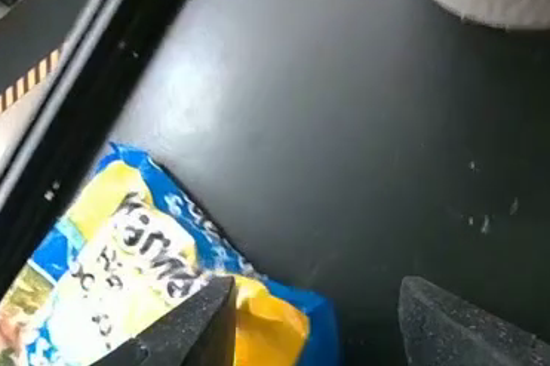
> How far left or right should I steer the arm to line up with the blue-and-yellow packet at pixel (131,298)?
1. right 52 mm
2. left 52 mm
2
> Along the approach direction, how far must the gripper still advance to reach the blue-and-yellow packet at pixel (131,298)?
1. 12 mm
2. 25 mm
2
